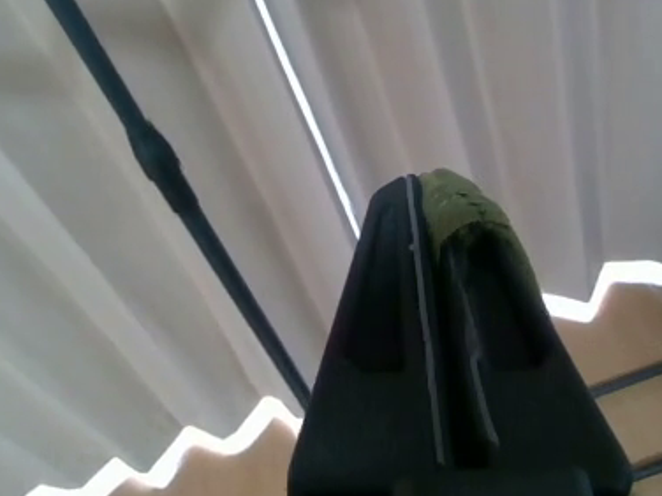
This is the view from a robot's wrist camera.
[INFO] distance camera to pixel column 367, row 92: 807 millimeters
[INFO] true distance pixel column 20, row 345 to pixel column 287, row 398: 473 millimeters
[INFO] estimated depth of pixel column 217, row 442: 1213 millimeters
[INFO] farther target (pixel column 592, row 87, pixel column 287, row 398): pixel column 287, row 398
